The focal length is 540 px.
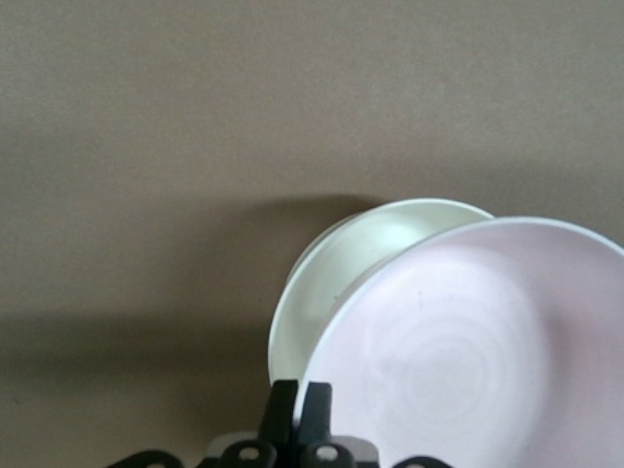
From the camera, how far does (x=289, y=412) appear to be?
14.2 centimetres

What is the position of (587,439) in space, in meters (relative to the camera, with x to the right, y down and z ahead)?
(0.089, 0.066, 0.170)

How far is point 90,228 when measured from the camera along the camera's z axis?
0.222 meters

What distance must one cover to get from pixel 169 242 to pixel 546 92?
18.5 cm

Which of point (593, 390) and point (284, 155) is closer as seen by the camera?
point (593, 390)

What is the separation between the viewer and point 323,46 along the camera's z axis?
0.226m

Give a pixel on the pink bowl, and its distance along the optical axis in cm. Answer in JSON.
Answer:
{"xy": [511, 379], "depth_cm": 18.4}

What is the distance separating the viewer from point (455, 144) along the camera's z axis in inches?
9.66

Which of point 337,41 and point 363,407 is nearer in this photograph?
point 363,407

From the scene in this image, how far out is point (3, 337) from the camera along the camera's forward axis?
0.731 feet

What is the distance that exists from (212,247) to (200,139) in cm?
4.6

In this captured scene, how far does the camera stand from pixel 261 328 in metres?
0.243

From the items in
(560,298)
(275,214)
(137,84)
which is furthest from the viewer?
(275,214)

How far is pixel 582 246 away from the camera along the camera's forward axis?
0.150 meters

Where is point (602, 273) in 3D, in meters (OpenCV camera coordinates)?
(0.086, 0.012, 0.156)

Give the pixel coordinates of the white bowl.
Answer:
(346, 268)

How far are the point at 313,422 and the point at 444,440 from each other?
71 millimetres

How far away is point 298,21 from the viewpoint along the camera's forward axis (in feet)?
0.730

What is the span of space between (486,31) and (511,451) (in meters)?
0.176
